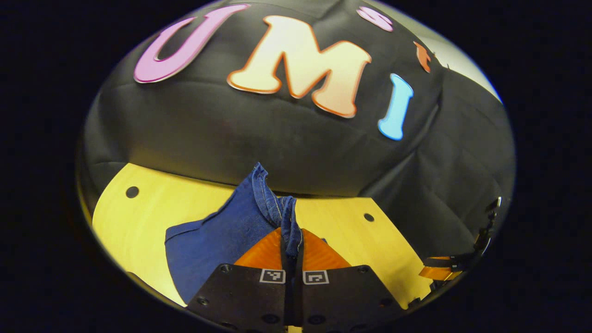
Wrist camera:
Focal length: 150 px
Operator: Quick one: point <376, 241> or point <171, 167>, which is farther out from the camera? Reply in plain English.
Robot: Farther: point <376, 241>
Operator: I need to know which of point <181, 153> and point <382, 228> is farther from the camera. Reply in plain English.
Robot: Point <382, 228> is more distant.
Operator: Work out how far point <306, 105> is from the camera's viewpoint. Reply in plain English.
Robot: Its depth is about 30.1 centimetres.
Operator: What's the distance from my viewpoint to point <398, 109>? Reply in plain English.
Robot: I'd say 34.0 centimetres.
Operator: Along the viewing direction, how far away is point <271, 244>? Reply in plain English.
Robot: Depth: 10.4 centimetres.
